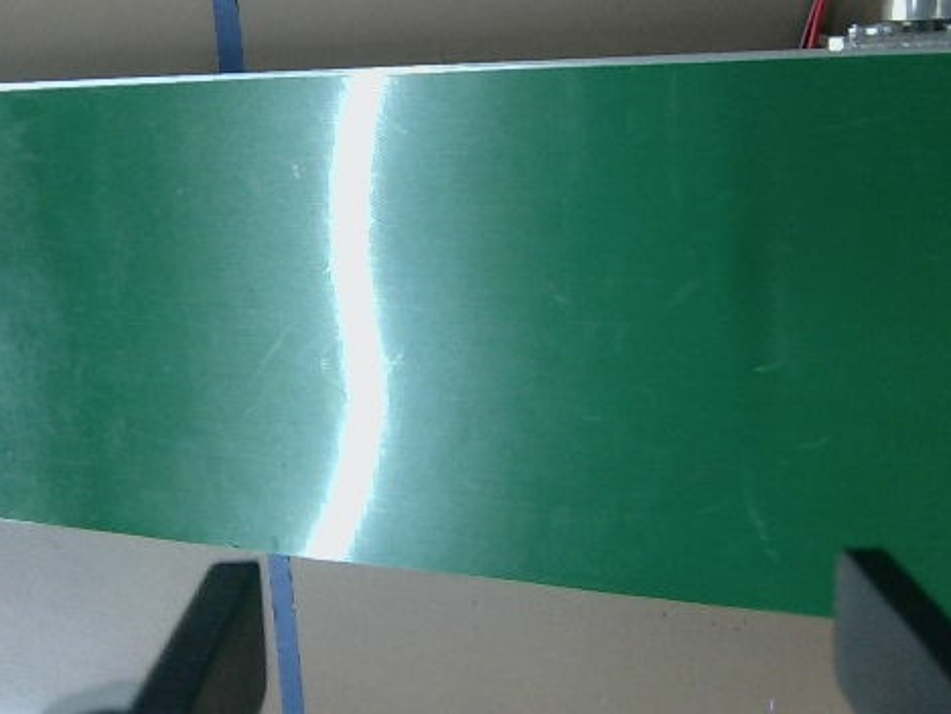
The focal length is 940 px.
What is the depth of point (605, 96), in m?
0.239
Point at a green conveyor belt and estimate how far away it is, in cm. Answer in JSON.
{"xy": [682, 329], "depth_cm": 24.5}
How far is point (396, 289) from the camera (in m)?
0.266
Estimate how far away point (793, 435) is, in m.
0.242
